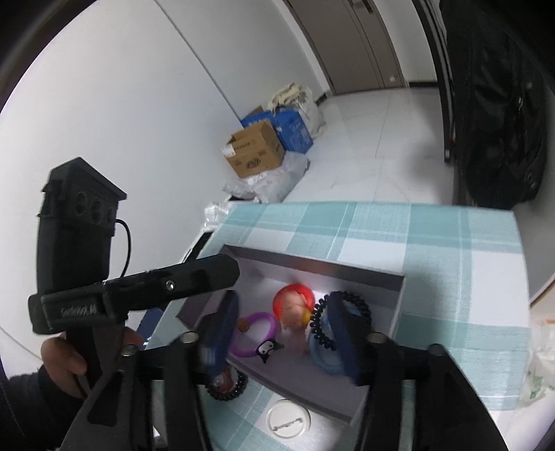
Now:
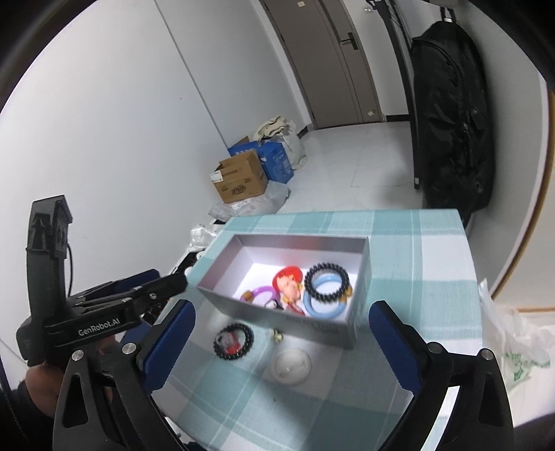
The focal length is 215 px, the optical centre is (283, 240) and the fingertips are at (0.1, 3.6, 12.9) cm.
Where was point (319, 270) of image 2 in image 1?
[332, 302]
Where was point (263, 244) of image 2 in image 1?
[259, 256]
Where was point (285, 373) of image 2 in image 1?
[280, 426]
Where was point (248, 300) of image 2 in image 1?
[242, 330]
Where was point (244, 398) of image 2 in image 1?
[235, 444]
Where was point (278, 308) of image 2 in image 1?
[275, 351]
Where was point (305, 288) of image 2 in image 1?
[311, 329]
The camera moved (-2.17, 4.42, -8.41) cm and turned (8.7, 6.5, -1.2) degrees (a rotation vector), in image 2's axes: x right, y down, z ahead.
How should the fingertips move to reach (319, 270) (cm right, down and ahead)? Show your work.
Match in image 1: (332, 302)
Lens distortion: small
Corrected for the turn = (332, 302) rotated by (-8.7, -6.5, 1.2) degrees = (307, 338)
Disparity in y = 338 − 270 = 68 px
Pixels from centre = 338 − 240 = 98 px
Depth = (focal length × move down − pixels from centre × move ahead) ÷ disparity = (215 × 4.42 − 98 × (-8.41)) ÷ 68 = (950.3 − (-824.18)) ÷ 68 = 1774.48 ÷ 68 = 26.1 cm
Right of the camera = (x − centre x) × depth ÷ focal length = (319 − 283) × 26.1 ÷ 215 = 4.4 cm
Down from the camera = (y − centre y) × depth ÷ focal length = (270 − 240) × 26.1 ÷ 215 = 3.6 cm
From the fingertips = (right, down, depth) − fingertips = (4.4, 3.6, 26.1) − (0.1, 3.6, 12.9) = (4.3, 0.0, 13.2) cm
Is that point where the fingertips would close? no
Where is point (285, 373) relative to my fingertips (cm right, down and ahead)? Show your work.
Match in image 1: (280, 426)
Lens distortion: too large to triangulate
Depth by eye ≈ 18.9 cm
Right of the camera ≈ 0.3 cm
Down from the camera ≈ 13.6 cm
From the fingertips = (right, down, depth) − fingertips = (0.3, 13.6, 18.9) − (0.1, 3.6, 12.9) = (0.2, 10.0, 6.0) cm
Is that point where the fingertips would close? no
